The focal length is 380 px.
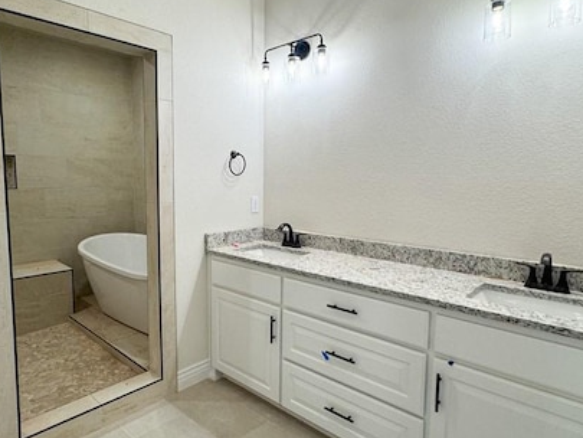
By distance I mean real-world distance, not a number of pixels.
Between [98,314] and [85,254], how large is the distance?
58cm

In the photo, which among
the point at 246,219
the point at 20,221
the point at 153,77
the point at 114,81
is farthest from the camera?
the point at 114,81

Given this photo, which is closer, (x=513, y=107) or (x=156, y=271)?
(x=513, y=107)

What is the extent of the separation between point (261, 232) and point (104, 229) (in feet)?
7.12

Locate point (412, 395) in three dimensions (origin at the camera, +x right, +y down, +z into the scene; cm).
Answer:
(49, 74, 169)

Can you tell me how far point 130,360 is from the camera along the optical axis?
8.47 ft

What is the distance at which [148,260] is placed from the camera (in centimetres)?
230

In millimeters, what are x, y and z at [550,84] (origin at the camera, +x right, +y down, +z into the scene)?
(1106, -587, 1797)

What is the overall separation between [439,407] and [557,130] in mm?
1274

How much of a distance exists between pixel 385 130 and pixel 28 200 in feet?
10.8

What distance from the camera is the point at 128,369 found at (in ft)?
8.35

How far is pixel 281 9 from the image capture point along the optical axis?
8.72ft

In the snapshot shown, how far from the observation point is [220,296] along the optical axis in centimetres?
243

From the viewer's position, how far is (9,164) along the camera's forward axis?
3248 mm

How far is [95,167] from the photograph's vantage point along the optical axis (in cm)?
390

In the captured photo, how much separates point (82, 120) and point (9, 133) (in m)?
0.71

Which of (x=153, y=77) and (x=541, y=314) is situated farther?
(x=153, y=77)

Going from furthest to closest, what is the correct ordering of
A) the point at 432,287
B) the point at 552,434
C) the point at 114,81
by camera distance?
1. the point at 114,81
2. the point at 432,287
3. the point at 552,434

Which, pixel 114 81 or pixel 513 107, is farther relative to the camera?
pixel 114 81

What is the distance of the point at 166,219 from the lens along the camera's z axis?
7.31 feet

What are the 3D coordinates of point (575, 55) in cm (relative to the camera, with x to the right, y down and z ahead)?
(117, -69, 174)

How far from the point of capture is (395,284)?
179cm

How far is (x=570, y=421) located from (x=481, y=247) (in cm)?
83
